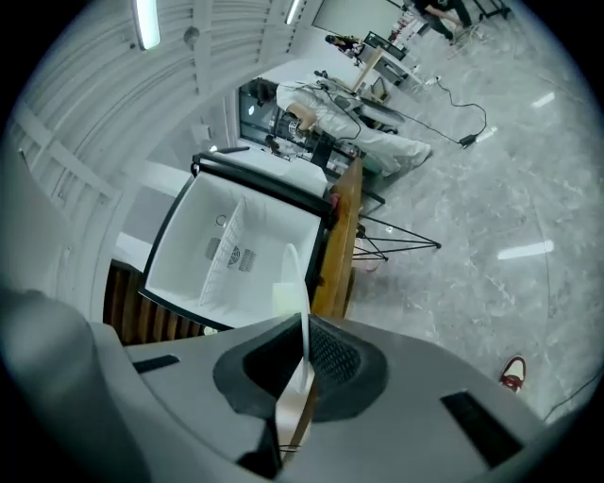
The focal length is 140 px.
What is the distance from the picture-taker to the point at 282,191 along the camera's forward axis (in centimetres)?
46.0

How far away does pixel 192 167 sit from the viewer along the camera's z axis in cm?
37.5

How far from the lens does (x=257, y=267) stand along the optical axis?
58.5 cm

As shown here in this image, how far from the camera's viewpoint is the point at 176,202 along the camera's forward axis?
358 mm

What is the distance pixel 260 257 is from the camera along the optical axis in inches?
23.49

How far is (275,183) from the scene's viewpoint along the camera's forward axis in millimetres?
453

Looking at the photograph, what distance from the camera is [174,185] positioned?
129.1cm
